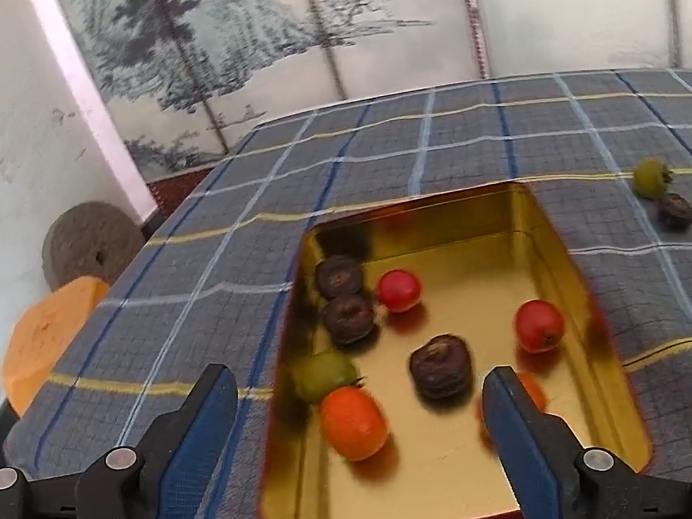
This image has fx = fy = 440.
To stop the dark brown wrinkled fruit at pixel [440, 366] from being pushed sideways into the grey disc, which side of the dark brown wrinkled fruit at pixel [440, 366] should a stopper go on, left or right, as the camera sees it?

left

If someone behind the camera can't find the dark brown wrinkled fruit at pixel [440, 366], should I say check to the right or left of the green fruit at pixel [329, 370]?

right

Which side of the image centre is crowded by the grey disc, right or left?

left

If the arm drove the camera straight at either of the grey disc or the red fruit at pixel [538, 322] at the same speed, which would leave more time to stop before impact?

the grey disc

After rotating the image 180 degrees, would the grey disc be shown lower than the green fruit at pixel [329, 370]?

yes

Would the dark brown wrinkled fruit at pixel [440, 366] need a longer hook than the grey disc to pull it in to the camera?

no

